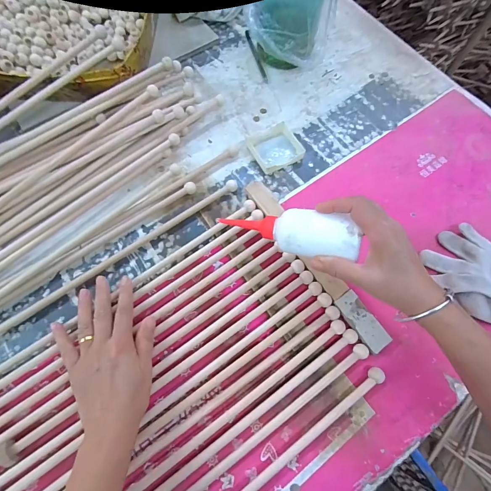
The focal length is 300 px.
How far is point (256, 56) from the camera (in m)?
0.584
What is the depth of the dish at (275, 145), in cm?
50.9
